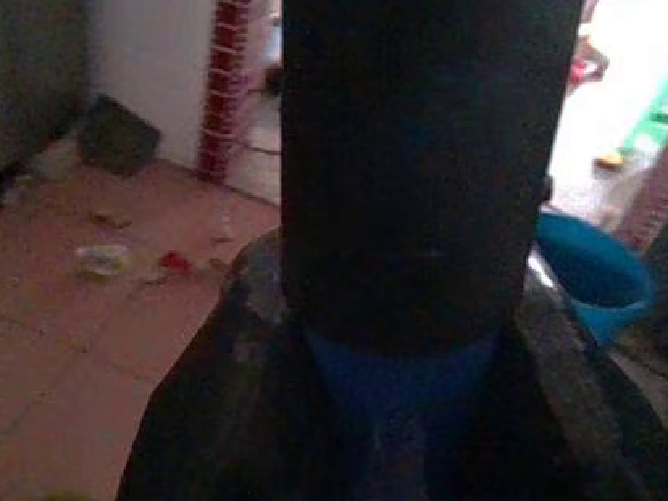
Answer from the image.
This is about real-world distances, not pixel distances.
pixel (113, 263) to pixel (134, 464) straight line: 118.4 cm
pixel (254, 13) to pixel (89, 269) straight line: 59.0 cm
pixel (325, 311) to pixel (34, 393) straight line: 102.1 cm
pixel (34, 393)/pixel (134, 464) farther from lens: pixel (34, 393)
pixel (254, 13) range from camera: 128.1 cm
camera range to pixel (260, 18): 132.5 cm
